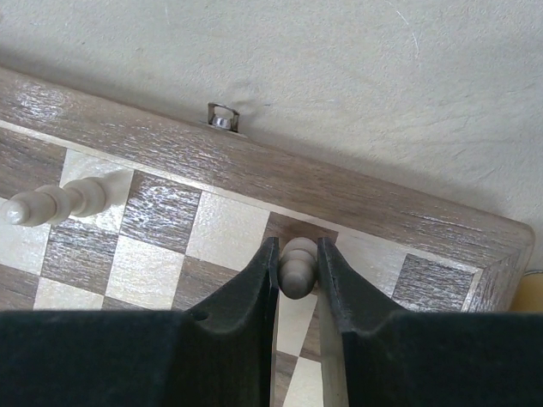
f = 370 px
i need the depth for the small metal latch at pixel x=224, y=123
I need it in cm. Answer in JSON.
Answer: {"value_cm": 16.5}
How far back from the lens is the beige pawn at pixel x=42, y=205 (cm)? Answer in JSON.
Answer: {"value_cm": 12.7}
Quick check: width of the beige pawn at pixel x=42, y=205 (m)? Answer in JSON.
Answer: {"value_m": 0.014}
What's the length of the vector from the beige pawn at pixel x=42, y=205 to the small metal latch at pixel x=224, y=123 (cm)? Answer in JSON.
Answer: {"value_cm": 7.6}
